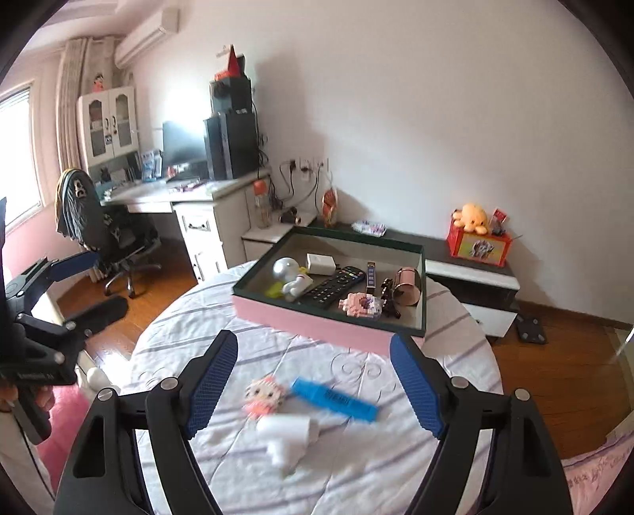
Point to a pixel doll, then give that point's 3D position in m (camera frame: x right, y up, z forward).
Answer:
(264, 396), at (-0.054, -0.140, 0.243)

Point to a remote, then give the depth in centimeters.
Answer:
(333, 285), 41.2 centimeters

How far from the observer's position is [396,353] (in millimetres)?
106

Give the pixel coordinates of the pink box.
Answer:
(329, 325)

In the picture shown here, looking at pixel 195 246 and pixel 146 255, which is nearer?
pixel 195 246

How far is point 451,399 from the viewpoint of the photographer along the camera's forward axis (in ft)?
0.211

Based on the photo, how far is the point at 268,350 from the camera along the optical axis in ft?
1.073

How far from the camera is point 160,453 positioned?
0.040 meters

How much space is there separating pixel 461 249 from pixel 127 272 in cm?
229.8

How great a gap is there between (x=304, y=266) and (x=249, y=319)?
166 millimetres

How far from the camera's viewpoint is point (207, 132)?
1039 millimetres

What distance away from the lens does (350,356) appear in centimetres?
31.4

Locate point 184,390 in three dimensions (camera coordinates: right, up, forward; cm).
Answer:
(-4.3, -4.0, 6.7)

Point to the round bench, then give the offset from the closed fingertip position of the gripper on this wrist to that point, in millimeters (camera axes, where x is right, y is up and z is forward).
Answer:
(198, 329), offset (-185, -57, 227)

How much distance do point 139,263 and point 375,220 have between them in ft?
6.443

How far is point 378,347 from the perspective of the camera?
0.307 m

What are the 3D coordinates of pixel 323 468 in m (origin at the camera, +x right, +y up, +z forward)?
(0.011, -0.201, 0.189)

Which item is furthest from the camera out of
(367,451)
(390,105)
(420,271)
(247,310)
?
(390,105)

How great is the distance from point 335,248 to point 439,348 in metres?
0.298

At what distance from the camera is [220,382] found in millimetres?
88

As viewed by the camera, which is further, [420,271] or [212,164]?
[212,164]
